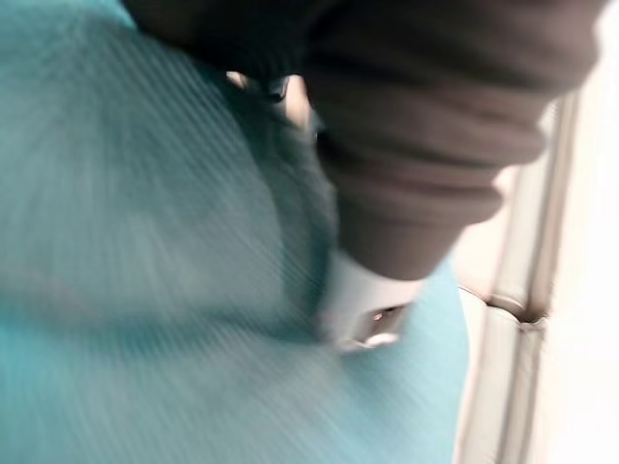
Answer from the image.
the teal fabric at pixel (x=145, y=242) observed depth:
10.5 cm
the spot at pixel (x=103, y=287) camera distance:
9.9 cm
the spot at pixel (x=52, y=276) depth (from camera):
9.4 cm
